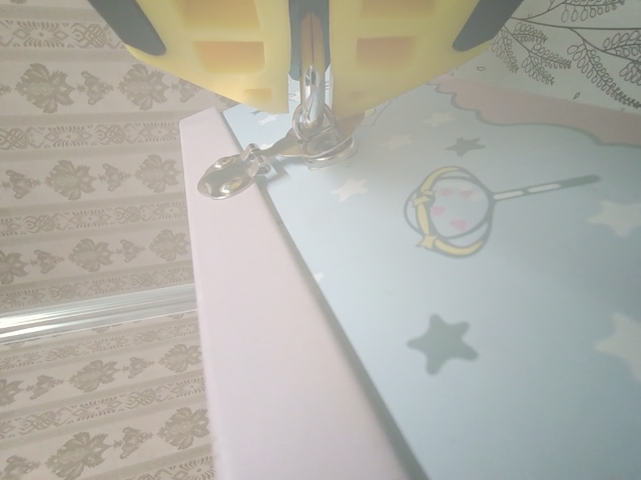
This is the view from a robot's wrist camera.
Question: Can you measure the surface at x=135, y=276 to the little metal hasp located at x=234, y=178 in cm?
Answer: 74.4 centimeters

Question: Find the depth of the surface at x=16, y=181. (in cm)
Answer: Close to 60.8 centimeters.

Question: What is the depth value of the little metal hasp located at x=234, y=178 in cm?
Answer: Maybe 8.6 centimeters.

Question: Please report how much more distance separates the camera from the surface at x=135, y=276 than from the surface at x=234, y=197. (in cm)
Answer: The surface at x=135, y=276 is farther by 66.3 centimeters.

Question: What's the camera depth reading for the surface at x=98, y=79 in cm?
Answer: Roughly 58.3 centimeters.

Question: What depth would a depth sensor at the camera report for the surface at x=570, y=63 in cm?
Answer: 11.6 centimeters, roughly.

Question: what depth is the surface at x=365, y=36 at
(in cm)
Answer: It's about 6.0 centimeters away.

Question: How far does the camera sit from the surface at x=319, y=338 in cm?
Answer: That's 6.1 centimeters.

